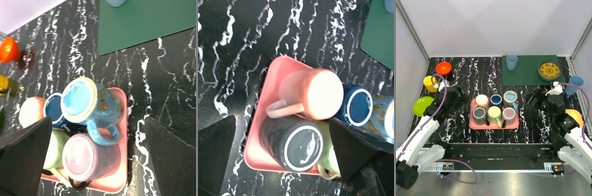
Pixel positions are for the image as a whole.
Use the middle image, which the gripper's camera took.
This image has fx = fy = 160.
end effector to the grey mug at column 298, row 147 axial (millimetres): 18
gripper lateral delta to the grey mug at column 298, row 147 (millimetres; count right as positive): 22
